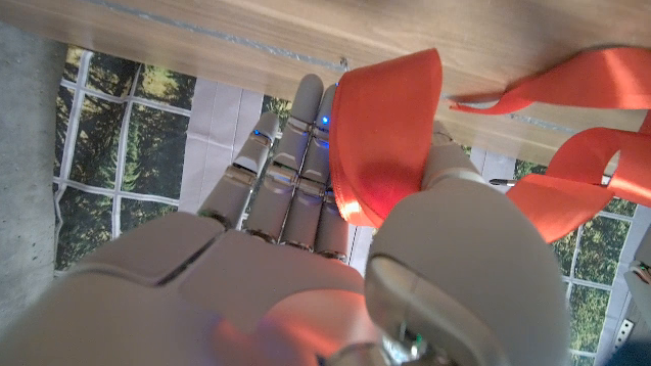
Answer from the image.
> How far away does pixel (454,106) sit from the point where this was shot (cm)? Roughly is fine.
The depth is 34 centimetres.
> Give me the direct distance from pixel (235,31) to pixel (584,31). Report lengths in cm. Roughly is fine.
Straight line: 32 centimetres.
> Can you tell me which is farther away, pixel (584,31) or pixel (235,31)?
Looks like pixel (235,31).
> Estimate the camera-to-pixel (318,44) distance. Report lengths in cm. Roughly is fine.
Looks like 27 centimetres.
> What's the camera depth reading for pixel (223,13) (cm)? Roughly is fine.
About 25 centimetres from the camera.
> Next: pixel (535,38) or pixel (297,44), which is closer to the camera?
That would be pixel (535,38).
